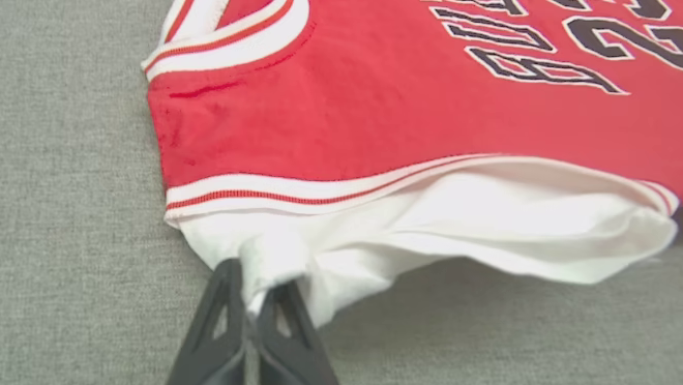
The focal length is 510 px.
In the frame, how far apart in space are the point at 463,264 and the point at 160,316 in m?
0.11

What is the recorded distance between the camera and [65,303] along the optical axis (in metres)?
0.15

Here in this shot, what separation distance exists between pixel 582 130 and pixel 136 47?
0.662ft

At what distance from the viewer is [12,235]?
0.516ft

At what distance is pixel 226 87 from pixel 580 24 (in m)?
0.21

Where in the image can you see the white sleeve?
[478, 227]

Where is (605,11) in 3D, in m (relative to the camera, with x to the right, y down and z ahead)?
(0.147, -0.101, 0.329)

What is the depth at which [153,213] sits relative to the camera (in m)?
0.18

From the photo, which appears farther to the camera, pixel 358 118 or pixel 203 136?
pixel 358 118

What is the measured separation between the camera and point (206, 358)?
0.241 feet

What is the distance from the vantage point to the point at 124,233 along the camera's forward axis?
169 mm

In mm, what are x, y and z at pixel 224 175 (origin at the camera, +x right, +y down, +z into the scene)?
(-43, -7, 185)

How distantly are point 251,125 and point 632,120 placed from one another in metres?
0.17

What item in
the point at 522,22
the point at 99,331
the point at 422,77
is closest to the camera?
the point at 99,331

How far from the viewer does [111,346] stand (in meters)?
0.15

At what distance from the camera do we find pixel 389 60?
0.25 m

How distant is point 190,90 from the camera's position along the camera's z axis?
210 mm

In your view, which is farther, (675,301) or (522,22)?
(522,22)
